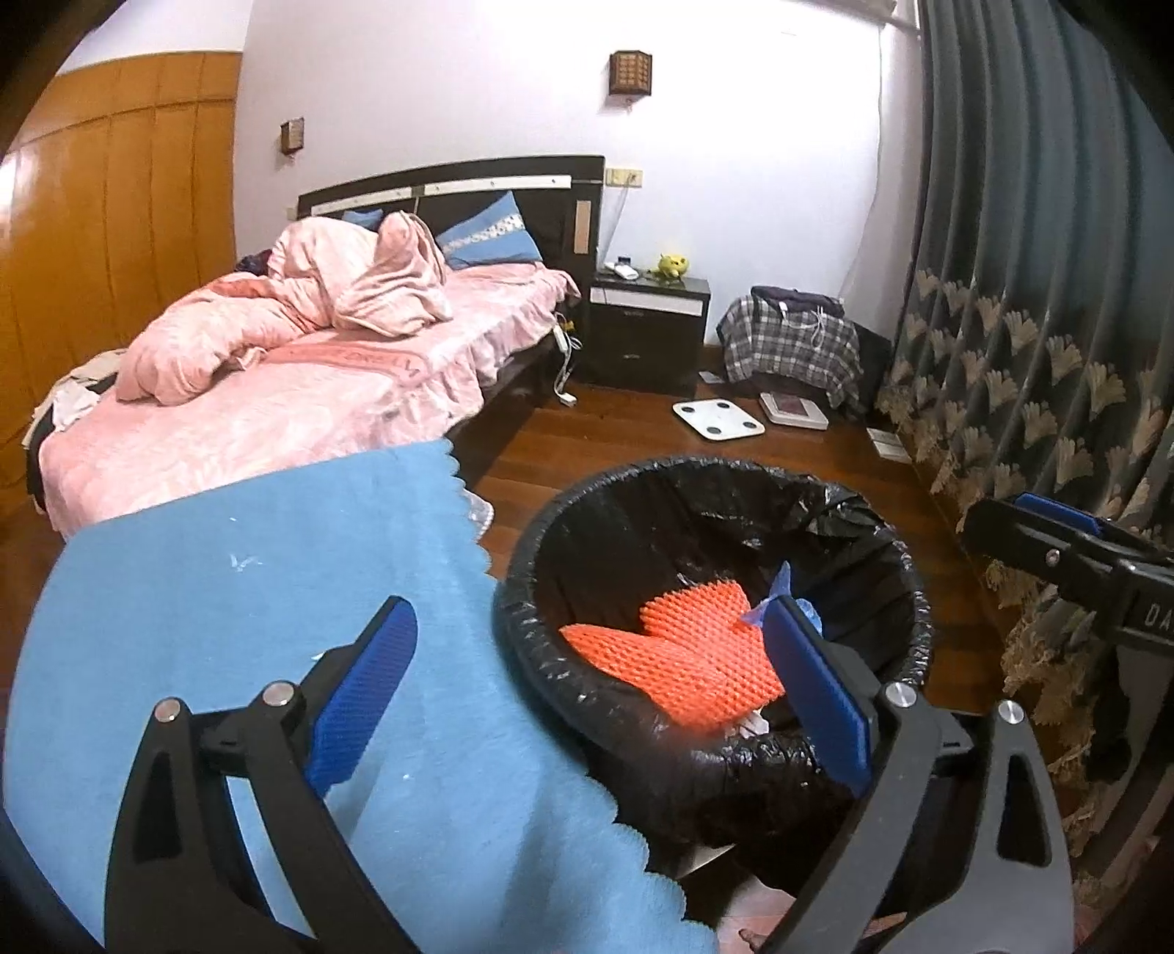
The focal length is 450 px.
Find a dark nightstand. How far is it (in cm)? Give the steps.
Pixel: (646, 326)
Opposite edges: (584, 322), (703, 338)
Apparent span = √((703 - 584)² + (338 - 322)²) = 120 px
Actual span ≈ 49.5 cm
Depth = focal length · actual span / apparent span = 450 · 49.5 / 120 = 185.6 cm
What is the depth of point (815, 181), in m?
1.54
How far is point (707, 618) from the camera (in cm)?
38.7
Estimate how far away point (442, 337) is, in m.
1.07
